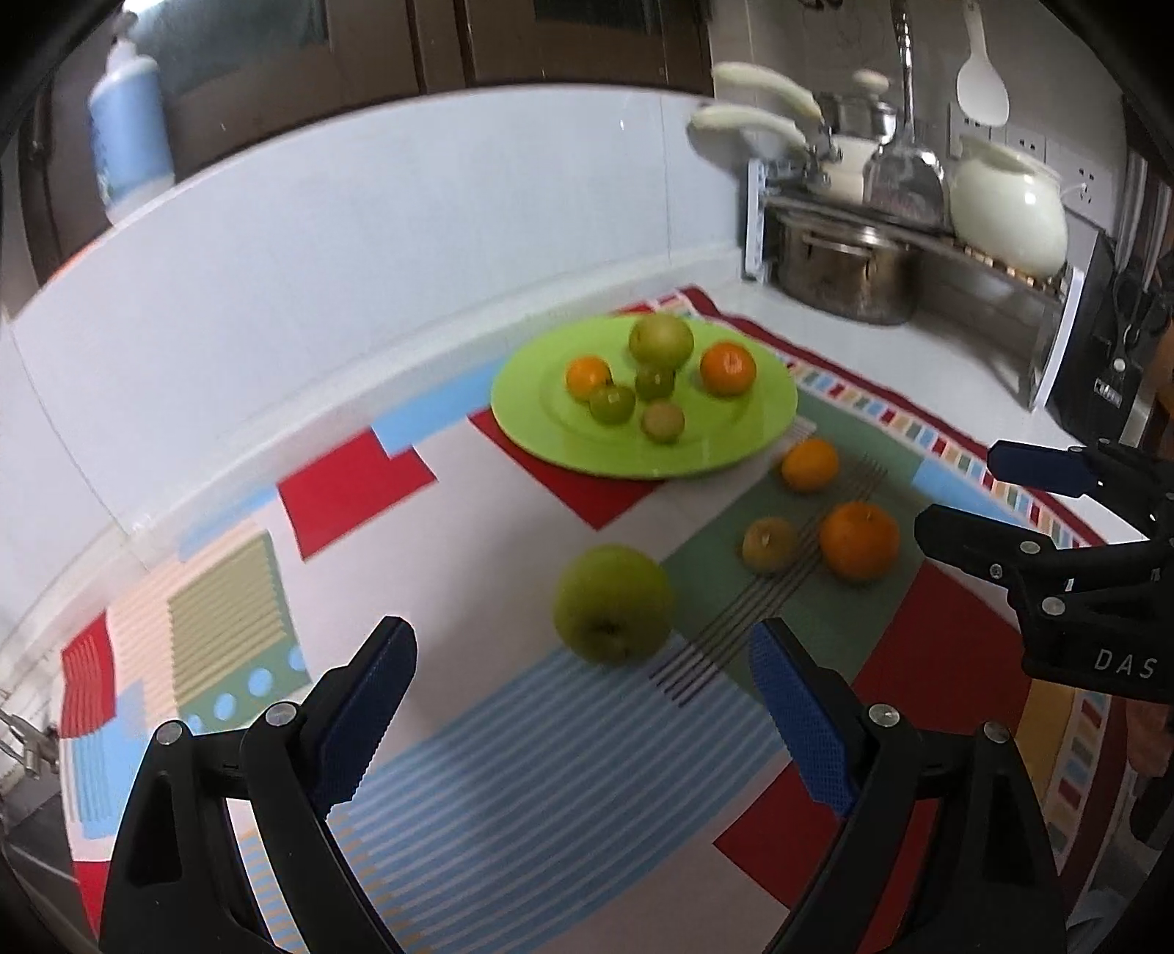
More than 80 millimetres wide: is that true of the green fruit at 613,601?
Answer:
No.
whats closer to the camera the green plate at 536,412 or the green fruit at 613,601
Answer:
green fruit
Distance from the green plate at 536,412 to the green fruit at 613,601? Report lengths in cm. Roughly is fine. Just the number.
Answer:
18
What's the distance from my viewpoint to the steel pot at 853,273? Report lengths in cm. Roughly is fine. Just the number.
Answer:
38
